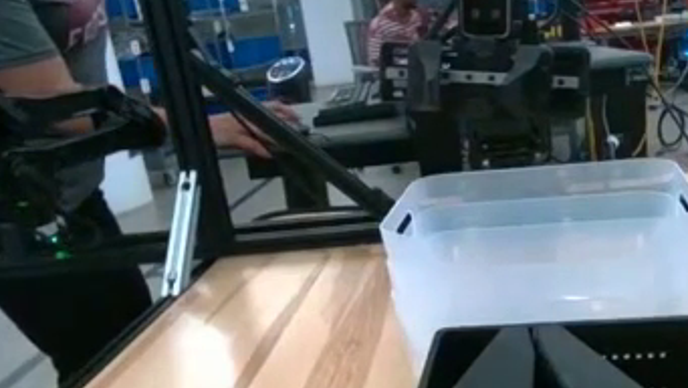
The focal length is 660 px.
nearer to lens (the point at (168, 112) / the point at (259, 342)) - The point at (259, 342).
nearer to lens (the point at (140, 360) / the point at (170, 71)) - The point at (140, 360).
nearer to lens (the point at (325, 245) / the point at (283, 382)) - The point at (283, 382).
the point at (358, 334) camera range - 53 cm.
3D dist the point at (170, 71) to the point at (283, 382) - 39 cm.
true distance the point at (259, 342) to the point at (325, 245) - 24 cm.
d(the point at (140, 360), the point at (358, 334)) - 18 cm.
